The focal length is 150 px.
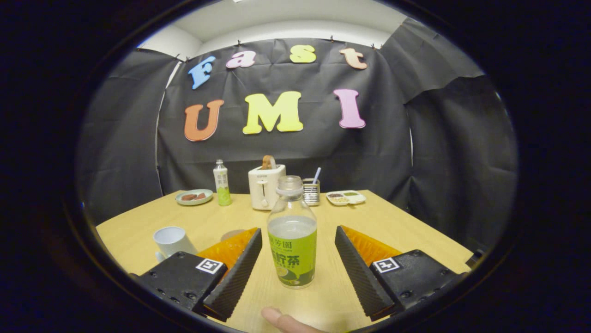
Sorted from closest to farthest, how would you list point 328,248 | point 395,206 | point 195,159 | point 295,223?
point 295,223
point 328,248
point 395,206
point 195,159

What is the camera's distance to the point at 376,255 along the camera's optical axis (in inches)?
3.23

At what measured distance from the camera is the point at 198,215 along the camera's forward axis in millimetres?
441

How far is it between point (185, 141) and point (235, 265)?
1.04 m

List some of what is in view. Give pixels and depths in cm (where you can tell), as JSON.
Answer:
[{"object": "small metal rack", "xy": [312, 191], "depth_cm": 58.8}, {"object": "white toaster", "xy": [266, 186], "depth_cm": 53.2}, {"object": "brownish round coaster", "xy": [231, 234]}, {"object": "clear bottle", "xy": [292, 233]}, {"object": "wooden table", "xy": [407, 226], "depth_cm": 30.0}, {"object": "divided tray", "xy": [346, 197], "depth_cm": 59.4}]

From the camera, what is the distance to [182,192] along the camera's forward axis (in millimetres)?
698

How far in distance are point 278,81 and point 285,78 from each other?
4.8 centimetres

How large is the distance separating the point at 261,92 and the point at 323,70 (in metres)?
0.45

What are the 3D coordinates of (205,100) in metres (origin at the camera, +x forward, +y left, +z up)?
(0.764, 0.657, 0.553)

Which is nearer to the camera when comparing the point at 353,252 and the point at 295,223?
the point at 353,252

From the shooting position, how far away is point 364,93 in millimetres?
755

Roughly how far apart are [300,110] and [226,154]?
512 mm

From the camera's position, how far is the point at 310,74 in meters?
0.78

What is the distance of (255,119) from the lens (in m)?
0.79

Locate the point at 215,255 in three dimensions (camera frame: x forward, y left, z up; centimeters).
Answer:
(8.2, 6.5, -7.6)

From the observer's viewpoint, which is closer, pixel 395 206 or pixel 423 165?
pixel 395 206

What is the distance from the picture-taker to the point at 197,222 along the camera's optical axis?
386mm

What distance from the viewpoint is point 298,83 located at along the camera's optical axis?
78.1 cm
